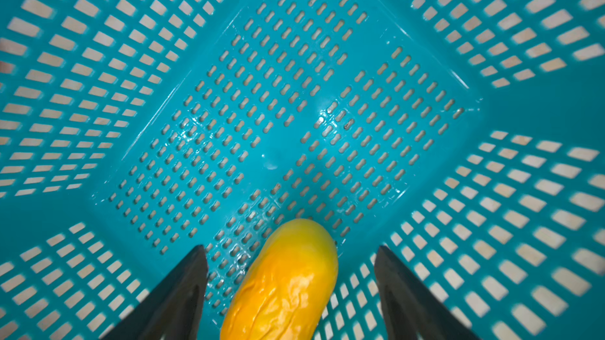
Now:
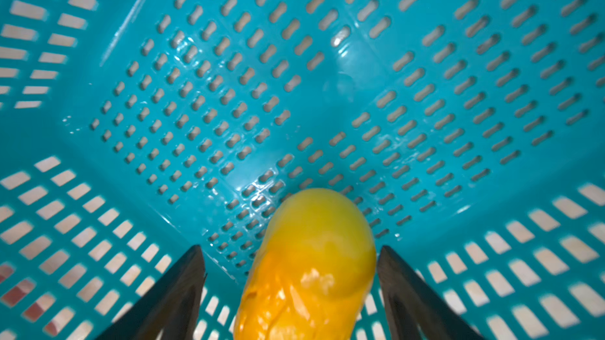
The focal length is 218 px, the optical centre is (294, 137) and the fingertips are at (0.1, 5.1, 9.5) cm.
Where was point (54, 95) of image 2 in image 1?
[91, 178]
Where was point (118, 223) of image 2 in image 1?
[121, 272]
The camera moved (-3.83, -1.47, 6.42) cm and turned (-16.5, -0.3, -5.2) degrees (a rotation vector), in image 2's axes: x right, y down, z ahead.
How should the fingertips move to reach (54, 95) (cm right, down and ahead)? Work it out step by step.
Same point in image 1: (91, 178)
Lens distortion: small
With the camera's turn undone = (91, 178) rotated by (16.5, 0.3, 5.2) degrees = (93, 96)
Disparity in x = 93 - 54 = 39 px
Pixels from centre = 93 - 294 = -201 px
Depth = (focal length * move right - pixels from centre * move ahead) / disparity = (218 * (-3.83) - (-201) * 6.42) / 39 = (-834.94 - (-1290.42)) / 39 = 455.48 / 39 = 11.7 cm
Right of the camera ≈ -12.9 cm
Down from the camera ≈ -2.1 cm
Offset = (right, down, depth) - fingertips = (-12.9, -2.1, 11.7) - (0.1, 5.1, 9.5) = (-13.0, -7.2, 2.2) cm
Between the fingers? no
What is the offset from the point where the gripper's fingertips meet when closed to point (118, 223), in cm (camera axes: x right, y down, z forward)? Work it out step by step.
Same point in image 1: (121, 272)
Lens distortion: small, but non-square pixels can throw off triangulation
Depth ≈ 13.3 cm
Right of the camera ≈ -10.7 cm
Down from the camera ≈ 4.9 cm
Offset = (right, down, depth) - fingertips = (-10.7, 4.9, 13.3) - (0.1, 5.1, 9.5) = (-10.8, -0.2, 3.8) cm
Between the fingers? no
